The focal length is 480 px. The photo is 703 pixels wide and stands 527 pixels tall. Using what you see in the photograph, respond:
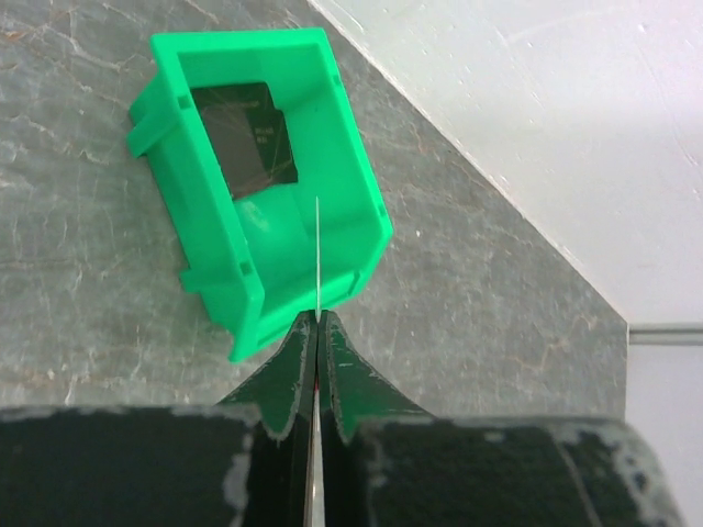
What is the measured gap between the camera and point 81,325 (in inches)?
10.05

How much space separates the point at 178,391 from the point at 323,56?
22.7cm

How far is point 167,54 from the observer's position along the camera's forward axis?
0.23 metres

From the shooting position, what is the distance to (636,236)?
1.973 feet

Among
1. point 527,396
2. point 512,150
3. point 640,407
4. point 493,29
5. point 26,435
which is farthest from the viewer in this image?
point 640,407

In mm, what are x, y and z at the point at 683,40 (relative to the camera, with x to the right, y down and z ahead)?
(247, -167, 366)

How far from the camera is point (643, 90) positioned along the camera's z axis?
1.357 ft

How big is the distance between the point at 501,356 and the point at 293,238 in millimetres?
307

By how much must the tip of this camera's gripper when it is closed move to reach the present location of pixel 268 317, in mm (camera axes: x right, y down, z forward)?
(-40, 14, 138)

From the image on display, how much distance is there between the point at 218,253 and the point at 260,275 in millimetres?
80

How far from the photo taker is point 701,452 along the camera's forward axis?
2.314 ft

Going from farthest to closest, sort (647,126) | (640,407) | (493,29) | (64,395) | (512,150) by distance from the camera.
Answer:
(640,407)
(512,150)
(647,126)
(493,29)
(64,395)

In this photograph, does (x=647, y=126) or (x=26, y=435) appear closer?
(x=26, y=435)

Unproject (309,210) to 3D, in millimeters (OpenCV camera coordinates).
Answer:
(-32, -39, 348)

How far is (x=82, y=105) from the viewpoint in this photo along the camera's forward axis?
269 millimetres

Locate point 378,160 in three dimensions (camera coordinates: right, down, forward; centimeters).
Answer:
(2.4, -9.4, 43.9)

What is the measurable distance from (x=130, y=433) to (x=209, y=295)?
0.883 ft

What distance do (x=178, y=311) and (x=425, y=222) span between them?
0.27 metres

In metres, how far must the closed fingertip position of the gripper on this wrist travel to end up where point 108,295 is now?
0.18

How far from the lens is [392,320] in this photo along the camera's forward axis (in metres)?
0.43

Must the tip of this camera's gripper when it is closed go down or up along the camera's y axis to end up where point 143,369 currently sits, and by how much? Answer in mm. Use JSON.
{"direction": "down", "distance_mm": 44}

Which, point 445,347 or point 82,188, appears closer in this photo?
point 82,188

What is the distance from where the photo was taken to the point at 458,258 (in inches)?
19.95

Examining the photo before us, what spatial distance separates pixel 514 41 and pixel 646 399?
0.65 m

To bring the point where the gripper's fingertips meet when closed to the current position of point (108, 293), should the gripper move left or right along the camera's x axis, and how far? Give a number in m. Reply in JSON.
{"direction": "left", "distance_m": 0.130}

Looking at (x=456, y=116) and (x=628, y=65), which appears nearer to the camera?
(x=628, y=65)

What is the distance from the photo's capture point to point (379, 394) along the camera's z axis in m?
0.09
